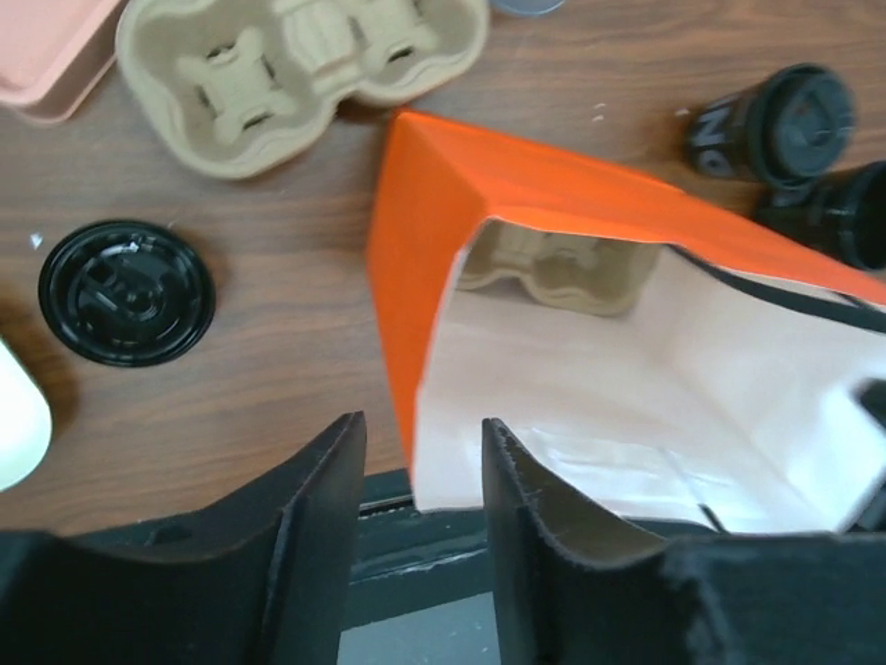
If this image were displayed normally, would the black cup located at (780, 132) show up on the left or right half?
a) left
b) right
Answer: b) right
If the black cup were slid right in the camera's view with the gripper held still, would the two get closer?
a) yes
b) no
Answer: b) no
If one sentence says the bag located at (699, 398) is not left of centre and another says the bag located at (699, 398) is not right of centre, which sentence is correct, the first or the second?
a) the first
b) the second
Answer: a) the first
